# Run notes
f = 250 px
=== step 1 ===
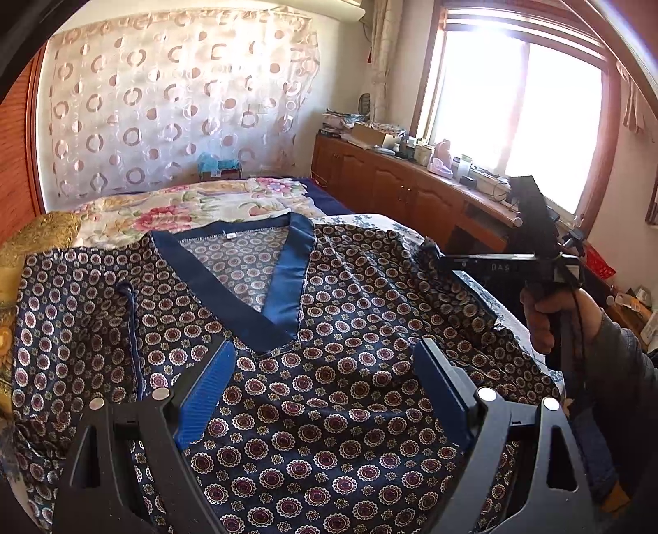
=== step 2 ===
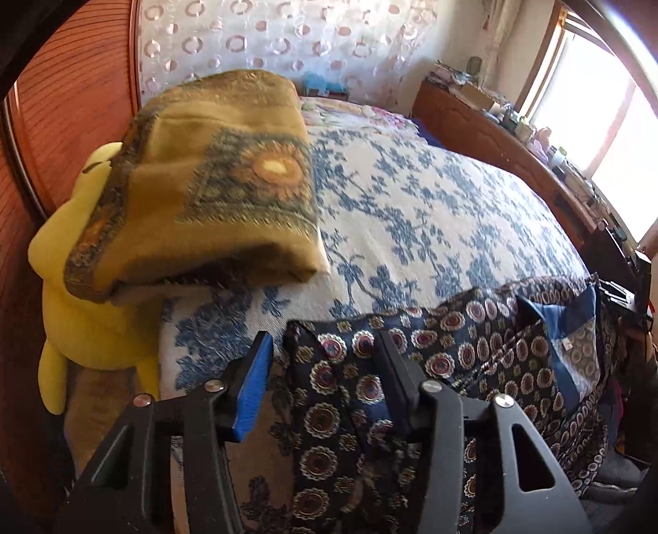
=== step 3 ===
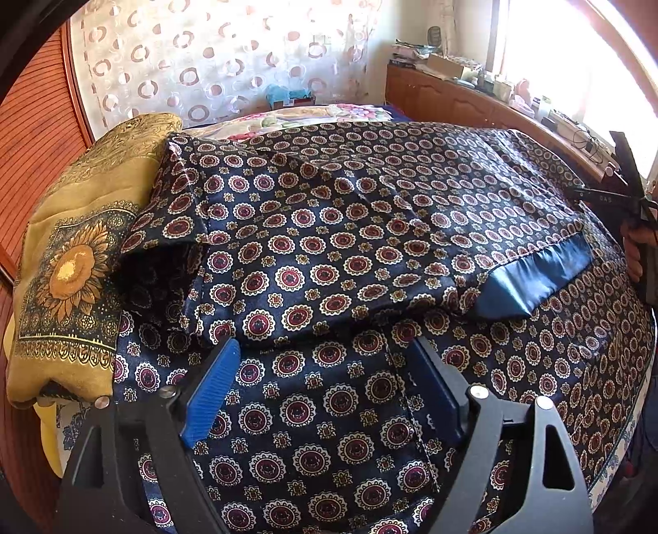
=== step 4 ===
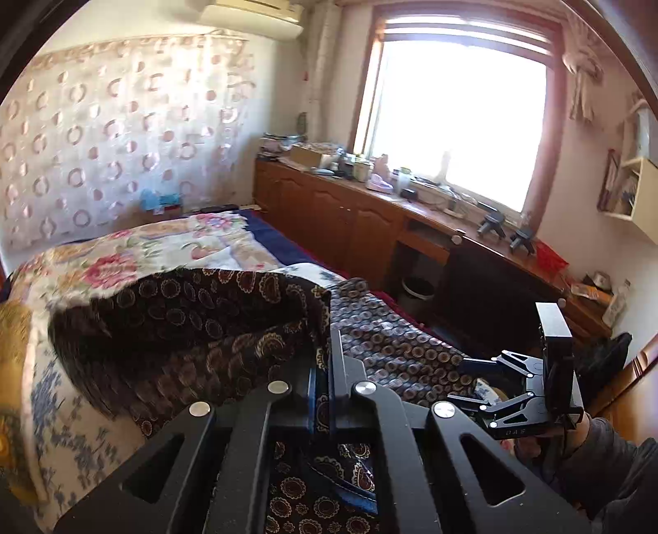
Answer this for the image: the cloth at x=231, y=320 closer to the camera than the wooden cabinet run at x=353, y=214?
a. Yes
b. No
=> a.
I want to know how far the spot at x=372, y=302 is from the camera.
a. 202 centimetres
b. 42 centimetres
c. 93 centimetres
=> b.
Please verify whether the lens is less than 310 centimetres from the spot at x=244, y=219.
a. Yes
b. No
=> a.
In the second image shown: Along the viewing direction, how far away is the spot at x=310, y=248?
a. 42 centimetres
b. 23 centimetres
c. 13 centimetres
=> c.
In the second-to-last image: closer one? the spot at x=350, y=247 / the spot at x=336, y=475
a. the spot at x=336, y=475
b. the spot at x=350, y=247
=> a.
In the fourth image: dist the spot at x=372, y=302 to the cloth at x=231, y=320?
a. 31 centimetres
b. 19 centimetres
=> a.
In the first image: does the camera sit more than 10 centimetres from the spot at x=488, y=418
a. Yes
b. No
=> b.
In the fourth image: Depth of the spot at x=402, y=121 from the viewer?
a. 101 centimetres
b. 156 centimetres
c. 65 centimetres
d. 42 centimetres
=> b.
